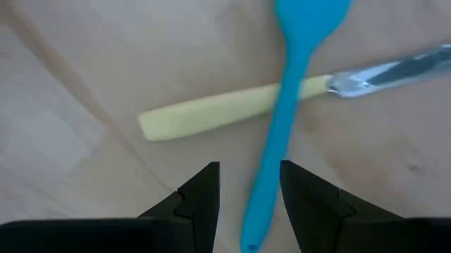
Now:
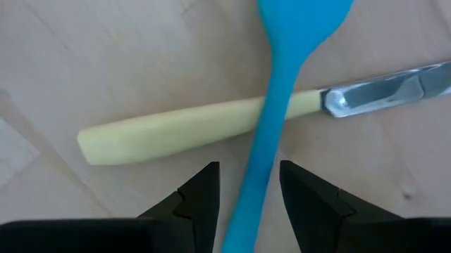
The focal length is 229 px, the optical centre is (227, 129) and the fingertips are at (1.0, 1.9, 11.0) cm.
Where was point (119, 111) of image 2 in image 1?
[167, 97]
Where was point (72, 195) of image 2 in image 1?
[132, 166]
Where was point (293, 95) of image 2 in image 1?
[304, 81]
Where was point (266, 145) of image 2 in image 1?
[282, 126]
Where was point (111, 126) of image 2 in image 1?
[164, 108]
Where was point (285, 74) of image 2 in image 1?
[297, 62]
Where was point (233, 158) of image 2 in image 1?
[258, 134]
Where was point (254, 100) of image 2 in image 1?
[271, 87]
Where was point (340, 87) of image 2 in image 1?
[345, 72]
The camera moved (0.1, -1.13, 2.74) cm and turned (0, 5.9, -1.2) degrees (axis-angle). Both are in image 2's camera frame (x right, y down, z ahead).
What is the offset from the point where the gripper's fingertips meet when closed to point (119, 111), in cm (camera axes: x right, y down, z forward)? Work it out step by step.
In image 1: (167, 97)
Lens distortion: small
Without the rotation = (167, 97) rotated by (0, -5.9, 1.2) degrees = (142, 94)
Shift in x = 142 - 119 = 23 px
Pixels from centre = 142 - 227 = -85 px
Depth = (focal length * move right - pixels from centre * move ahead) / shift = (229 * 0.1 - (-85) * 2.74) / 23 = (22.9 - (-232.9)) / 23 = 255.8 / 23 = 11.1 cm
Right of the camera = (x - centre x) * depth / focal length = (119 - 227) * 11.1 / 229 = -5.2 cm
Down from the camera = (y - centre y) * depth / focal length = (111 - 129) * 11.1 / 229 = -0.9 cm
From the fingertips = (right, down, depth) - fingertips = (-5.2, -0.9, 11.1) - (1.0, 1.9, 11.0) = (-6.2, -2.8, 0.1) cm
Between the fingers? no
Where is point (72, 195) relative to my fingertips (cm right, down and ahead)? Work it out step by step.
In image 1: (132, 166)
Lens distortion: small
Without the rotation = (132, 166) rotated by (0, -5.9, 1.2) degrees = (102, 166)
Shift in x = 102 - 72 = 30 px
Pixels from centre = 102 - 227 = -125 px
Depth = (focal length * move right - pixels from centre * move ahead) / shift = (229 * 0.1 - (-125) * 2.74) / 30 = (22.9 - (-342.5)) / 30 = 365.4 / 30 = 12.2 cm
Right of the camera ~ -8.4 cm
Down from the camera ~ 3.6 cm
From the fingertips = (right, down, depth) - fingertips = (-8.4, 3.6, 12.2) - (1.0, 1.9, 11.0) = (-9.4, 1.7, 1.2) cm
Between the fingers? no
